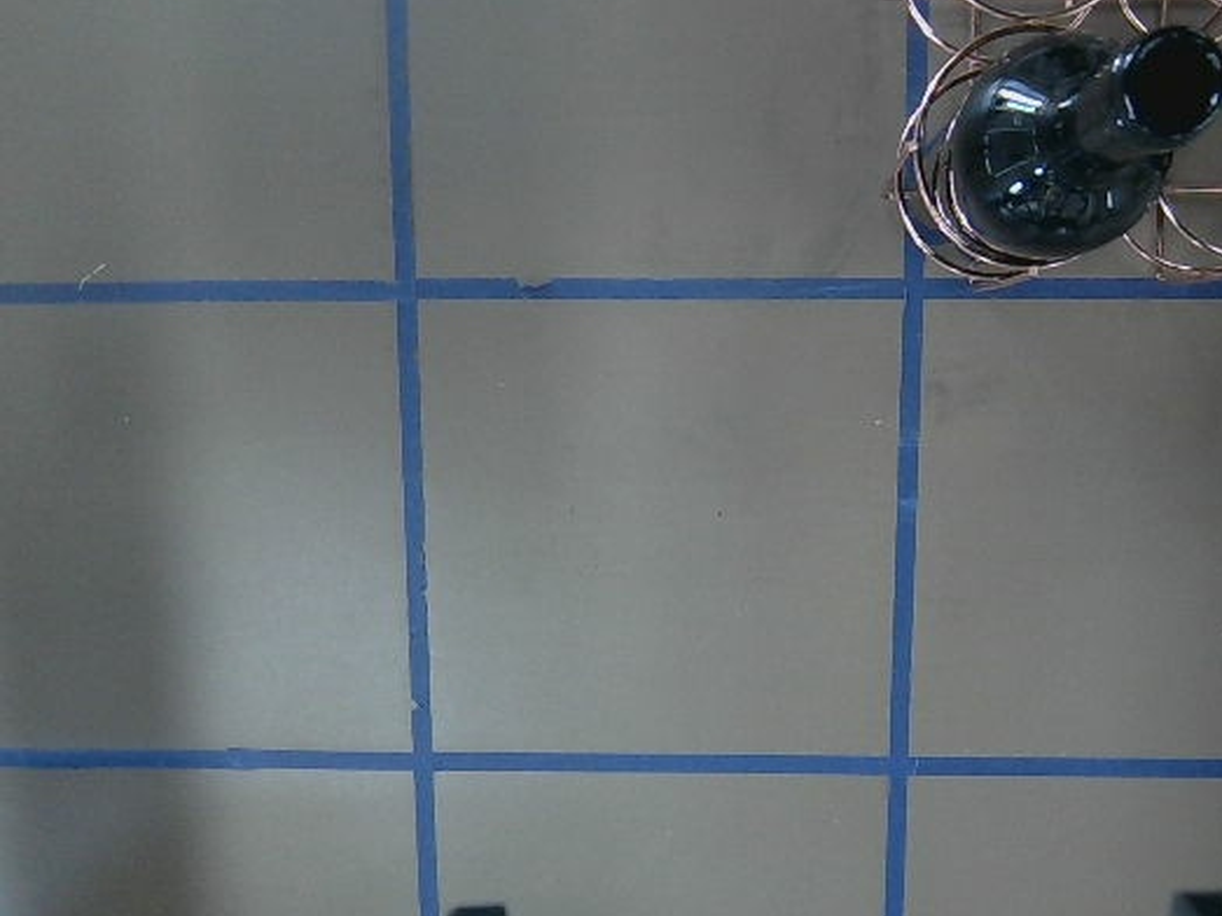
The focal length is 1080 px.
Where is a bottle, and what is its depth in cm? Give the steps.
Pixel: (1066, 132)
Edge pixels: (1082, 34), (1095, 246)
Apparent span = √((1095 − 1082)² + (246 − 34)²) = 212 px
Real span ≈ 6.6 cm
Depth = focal length × real span ÷ apparent span = 1080 × 6.6 ÷ 212 = 33.6 cm
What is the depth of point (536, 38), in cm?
50.2
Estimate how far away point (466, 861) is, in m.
0.566
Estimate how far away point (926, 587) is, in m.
0.539
